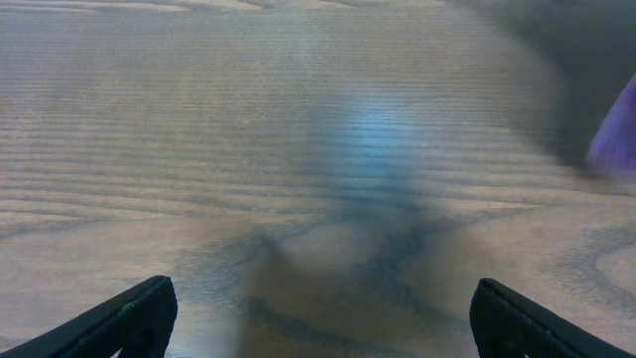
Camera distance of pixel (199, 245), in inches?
Around 7.2 inches
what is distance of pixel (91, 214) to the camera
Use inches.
Around 7.5 inches
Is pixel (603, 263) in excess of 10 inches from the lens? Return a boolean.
False
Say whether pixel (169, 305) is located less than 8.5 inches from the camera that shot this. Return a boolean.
True
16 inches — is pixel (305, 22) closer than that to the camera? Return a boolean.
True
